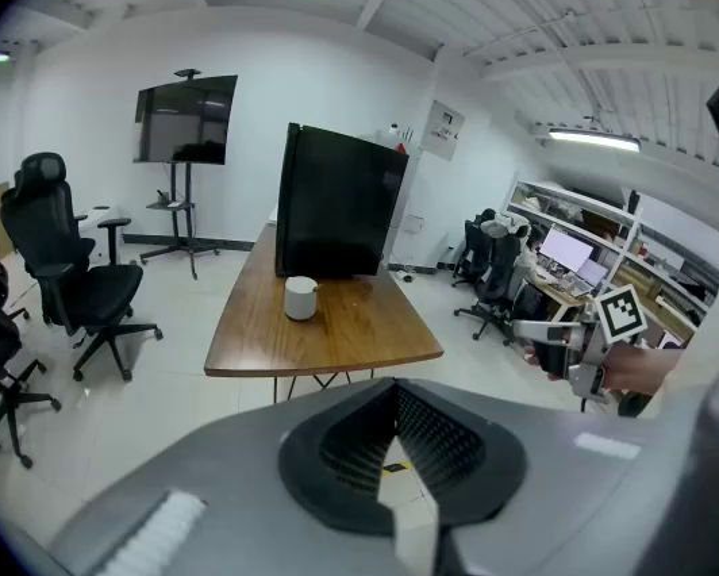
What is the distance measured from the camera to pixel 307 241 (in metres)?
0.662

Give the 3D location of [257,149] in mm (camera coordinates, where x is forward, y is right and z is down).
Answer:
(1724, -1056, -1363)

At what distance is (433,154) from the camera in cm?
199.1

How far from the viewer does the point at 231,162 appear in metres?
1.730

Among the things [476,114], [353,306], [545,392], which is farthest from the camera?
[476,114]

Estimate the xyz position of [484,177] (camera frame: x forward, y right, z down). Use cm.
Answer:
(232.1, 172.6, -156.3)

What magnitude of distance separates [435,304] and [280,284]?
6.240 ft

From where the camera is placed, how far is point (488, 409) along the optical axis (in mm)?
65

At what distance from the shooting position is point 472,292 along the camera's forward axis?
265.5cm

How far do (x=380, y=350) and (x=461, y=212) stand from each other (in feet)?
8.938

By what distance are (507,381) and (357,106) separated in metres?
2.955

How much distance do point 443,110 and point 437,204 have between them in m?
1.146

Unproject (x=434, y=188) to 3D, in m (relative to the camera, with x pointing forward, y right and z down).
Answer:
(2.232, 0.900, -1.227)

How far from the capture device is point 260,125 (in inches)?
63.01

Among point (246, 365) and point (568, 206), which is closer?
point (246, 365)

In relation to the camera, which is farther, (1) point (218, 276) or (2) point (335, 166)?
(1) point (218, 276)

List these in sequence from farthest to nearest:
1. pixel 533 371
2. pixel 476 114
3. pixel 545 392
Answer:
1. pixel 476 114
2. pixel 533 371
3. pixel 545 392

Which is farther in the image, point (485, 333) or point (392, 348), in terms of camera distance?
point (485, 333)

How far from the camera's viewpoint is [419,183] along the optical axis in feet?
7.054

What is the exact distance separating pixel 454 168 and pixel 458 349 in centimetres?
213.9

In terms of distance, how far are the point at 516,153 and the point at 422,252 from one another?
2241mm

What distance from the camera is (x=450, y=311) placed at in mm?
2116

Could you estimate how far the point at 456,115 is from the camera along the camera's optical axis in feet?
5.770
